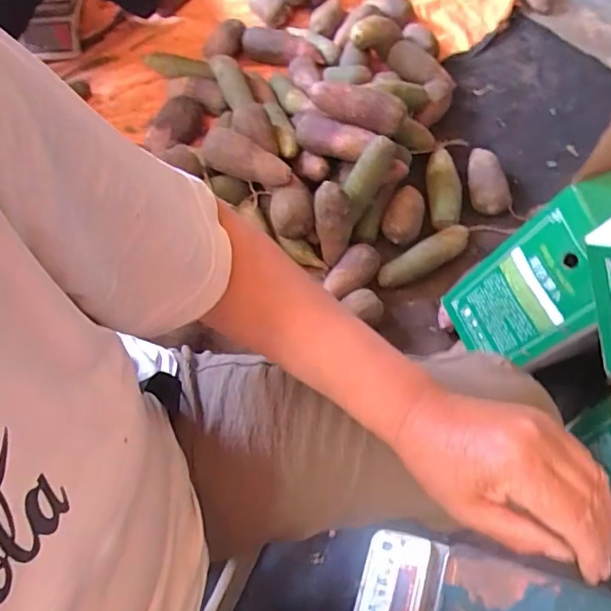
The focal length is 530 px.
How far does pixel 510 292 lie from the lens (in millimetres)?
649

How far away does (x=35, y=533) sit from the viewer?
24.8 centimetres

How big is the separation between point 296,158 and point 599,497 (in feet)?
2.610

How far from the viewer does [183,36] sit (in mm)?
1177

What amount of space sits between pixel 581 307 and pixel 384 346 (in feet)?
1.057

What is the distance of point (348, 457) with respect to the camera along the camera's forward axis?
1.285 ft

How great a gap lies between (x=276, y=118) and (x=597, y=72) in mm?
713

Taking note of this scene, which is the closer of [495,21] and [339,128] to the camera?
[339,128]

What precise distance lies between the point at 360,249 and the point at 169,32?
0.712 metres

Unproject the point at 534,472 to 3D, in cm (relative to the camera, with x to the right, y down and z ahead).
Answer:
(11.8, 8.6, 27.1)

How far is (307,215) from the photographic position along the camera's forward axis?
2.931 ft

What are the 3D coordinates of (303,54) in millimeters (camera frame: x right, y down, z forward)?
(-5, -533, 1117)

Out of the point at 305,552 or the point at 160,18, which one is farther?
the point at 160,18

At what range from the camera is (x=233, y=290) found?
1.162 feet

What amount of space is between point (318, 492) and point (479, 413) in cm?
15.6

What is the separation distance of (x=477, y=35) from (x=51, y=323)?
1310 mm

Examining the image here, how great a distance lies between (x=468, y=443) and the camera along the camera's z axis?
0.966 ft

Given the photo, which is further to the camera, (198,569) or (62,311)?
(198,569)

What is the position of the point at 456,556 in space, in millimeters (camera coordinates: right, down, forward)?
(189, 313, 657)

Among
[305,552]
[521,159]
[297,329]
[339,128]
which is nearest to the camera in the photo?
[297,329]

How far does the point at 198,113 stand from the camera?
1104 millimetres

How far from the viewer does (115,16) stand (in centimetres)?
119.9

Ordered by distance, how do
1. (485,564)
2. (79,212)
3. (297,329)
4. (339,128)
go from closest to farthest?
(79,212) < (297,329) < (485,564) < (339,128)
